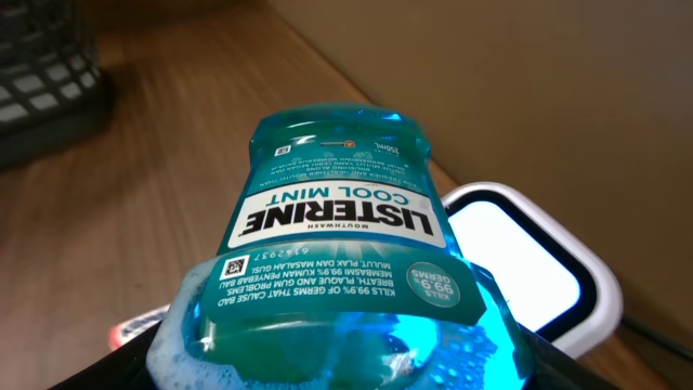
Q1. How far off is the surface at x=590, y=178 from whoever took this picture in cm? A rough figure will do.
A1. Approximately 20 centimetres.

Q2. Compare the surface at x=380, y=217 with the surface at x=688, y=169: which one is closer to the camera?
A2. The surface at x=380, y=217.

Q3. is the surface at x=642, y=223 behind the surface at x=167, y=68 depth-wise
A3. Nope.

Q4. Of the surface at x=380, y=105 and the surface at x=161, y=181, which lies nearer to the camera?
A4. The surface at x=161, y=181.

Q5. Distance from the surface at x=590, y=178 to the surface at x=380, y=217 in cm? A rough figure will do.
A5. Approximately 17 centimetres.

